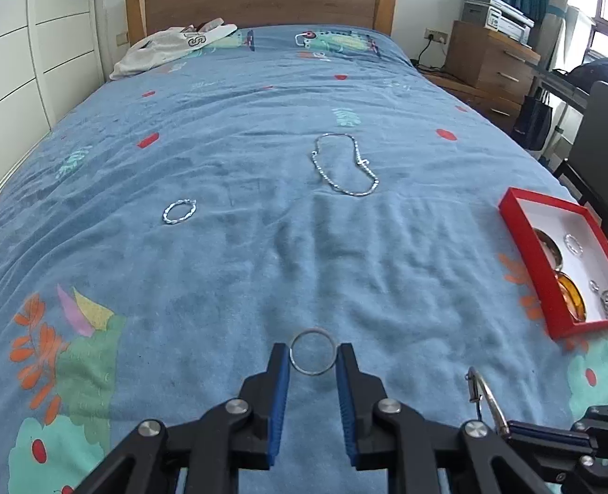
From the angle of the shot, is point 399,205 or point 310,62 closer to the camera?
point 399,205

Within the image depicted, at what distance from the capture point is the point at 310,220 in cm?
28.8

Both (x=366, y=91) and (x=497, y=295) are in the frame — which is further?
(x=366, y=91)

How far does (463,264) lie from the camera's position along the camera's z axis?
0.259 meters

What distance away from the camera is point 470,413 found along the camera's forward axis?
16.5cm

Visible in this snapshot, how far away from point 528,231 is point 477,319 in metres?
0.150

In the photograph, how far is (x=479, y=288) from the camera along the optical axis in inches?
9.39

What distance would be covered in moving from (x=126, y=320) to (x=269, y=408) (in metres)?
0.201

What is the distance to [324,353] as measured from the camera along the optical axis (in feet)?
0.666

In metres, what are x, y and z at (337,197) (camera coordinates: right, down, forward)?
(0.036, -0.054, 0.310)

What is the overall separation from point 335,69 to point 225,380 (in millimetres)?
898

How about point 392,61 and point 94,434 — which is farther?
point 392,61

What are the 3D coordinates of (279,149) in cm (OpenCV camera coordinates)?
(-3.4, -13.4, 38.1)

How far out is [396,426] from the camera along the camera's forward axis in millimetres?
63

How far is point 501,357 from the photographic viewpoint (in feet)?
0.632

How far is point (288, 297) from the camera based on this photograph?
0.233 m

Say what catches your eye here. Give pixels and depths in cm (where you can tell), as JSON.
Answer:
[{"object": "ring", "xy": [311, 352]}, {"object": "bedspread", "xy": [232, 265], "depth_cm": 25.2}]

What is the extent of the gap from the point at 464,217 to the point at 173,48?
1344mm
